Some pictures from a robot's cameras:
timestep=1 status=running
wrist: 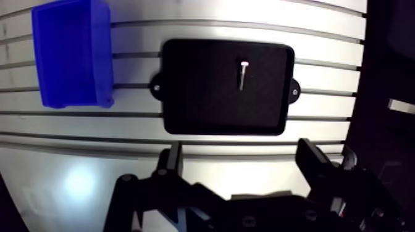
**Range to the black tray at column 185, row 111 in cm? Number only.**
38

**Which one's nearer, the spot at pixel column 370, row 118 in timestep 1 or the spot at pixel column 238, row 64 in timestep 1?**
spot at pixel column 238, row 64 in timestep 1

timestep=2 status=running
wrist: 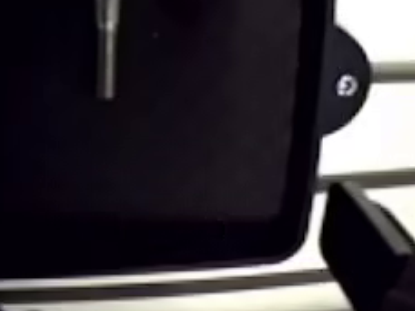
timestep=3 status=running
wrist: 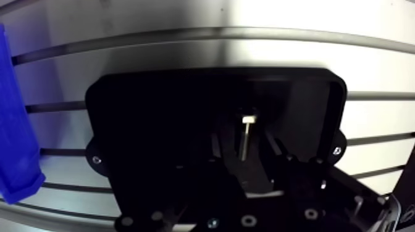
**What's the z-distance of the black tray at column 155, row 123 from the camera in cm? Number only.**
19

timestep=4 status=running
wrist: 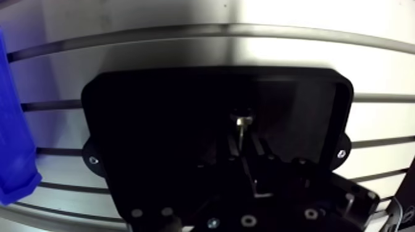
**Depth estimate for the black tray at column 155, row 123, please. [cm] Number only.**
18

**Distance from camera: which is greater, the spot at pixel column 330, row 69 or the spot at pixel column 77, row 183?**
spot at pixel column 77, row 183

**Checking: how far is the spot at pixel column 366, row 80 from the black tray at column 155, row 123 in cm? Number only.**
18

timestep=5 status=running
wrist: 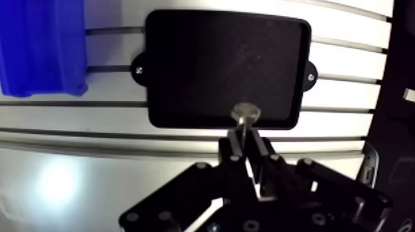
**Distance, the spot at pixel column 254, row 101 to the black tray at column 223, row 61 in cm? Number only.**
7

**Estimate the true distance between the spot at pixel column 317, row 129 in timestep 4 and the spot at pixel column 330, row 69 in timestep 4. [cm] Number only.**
5

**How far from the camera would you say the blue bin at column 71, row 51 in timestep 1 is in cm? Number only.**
34

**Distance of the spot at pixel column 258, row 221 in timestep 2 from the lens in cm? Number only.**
29

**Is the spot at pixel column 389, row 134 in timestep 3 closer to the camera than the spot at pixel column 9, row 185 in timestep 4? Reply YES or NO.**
NO.

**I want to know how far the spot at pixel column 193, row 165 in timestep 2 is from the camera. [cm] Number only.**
27

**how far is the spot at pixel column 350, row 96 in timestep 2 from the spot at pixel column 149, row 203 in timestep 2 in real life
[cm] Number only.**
9

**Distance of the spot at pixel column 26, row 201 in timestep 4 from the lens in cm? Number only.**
25

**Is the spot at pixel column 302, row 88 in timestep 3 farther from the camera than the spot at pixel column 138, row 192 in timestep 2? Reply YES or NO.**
NO.

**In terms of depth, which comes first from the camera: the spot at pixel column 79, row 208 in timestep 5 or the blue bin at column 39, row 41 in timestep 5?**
blue bin at column 39, row 41 in timestep 5

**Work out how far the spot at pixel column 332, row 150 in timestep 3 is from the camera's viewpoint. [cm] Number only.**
19

